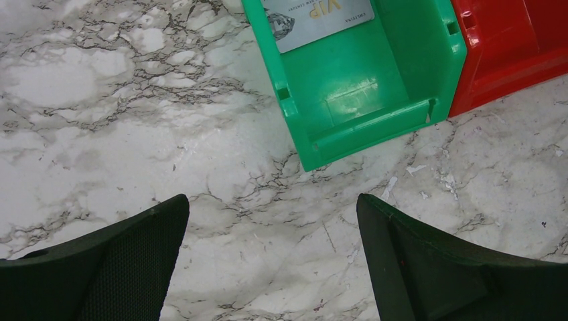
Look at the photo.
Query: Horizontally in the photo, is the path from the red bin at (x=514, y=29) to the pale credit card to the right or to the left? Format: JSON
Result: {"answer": "left"}
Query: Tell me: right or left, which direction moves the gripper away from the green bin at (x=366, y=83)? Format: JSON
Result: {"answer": "left"}
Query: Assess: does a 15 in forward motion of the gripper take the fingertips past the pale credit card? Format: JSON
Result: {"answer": true}
